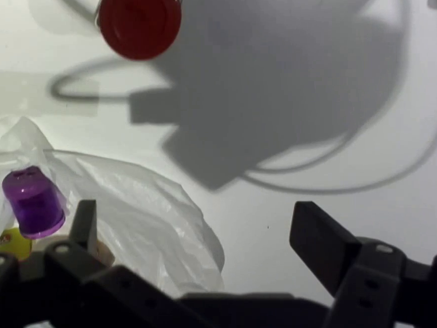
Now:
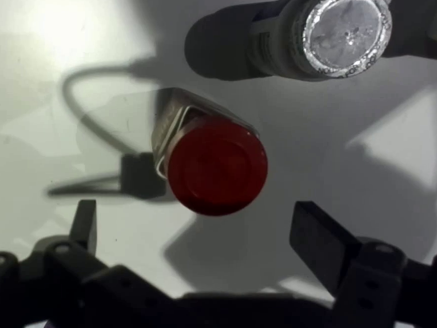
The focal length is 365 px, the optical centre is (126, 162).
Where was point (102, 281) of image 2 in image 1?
on the gripper
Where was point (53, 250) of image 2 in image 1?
on the gripper
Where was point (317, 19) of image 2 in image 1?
out of view
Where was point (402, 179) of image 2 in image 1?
[312, 56]
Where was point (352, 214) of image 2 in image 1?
[268, 87]
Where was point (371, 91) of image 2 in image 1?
out of view
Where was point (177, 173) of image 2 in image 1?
[106, 18]
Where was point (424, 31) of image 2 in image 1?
out of view
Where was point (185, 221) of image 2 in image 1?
[128, 89]
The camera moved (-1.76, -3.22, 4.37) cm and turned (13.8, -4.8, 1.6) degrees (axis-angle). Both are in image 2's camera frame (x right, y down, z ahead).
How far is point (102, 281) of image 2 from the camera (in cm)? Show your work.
Match in image 1: it moves with the camera, so can't triangulate
Depth ≈ 9.1 cm
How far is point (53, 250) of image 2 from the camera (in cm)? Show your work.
Match in image 1: it moves with the camera, so can't triangulate
Depth ≈ 11.3 cm
